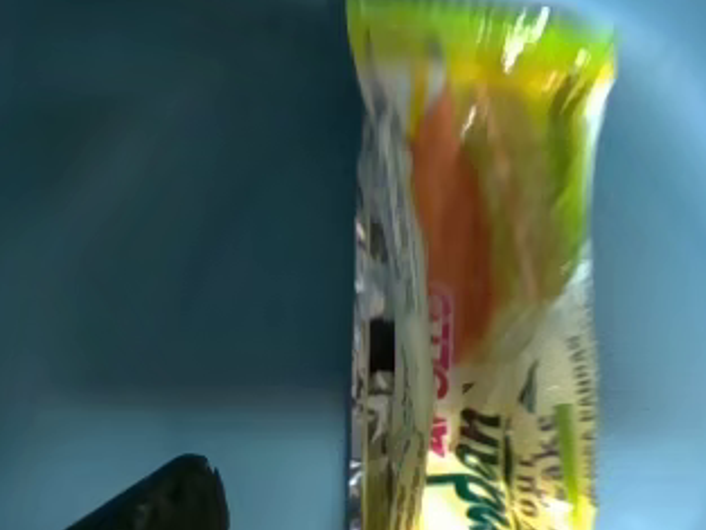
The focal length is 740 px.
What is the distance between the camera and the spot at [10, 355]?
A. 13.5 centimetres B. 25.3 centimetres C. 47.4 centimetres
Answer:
A.
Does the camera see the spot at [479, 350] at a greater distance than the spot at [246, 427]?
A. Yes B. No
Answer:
B.
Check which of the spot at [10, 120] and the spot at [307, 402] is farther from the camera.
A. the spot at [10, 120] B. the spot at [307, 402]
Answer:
B.
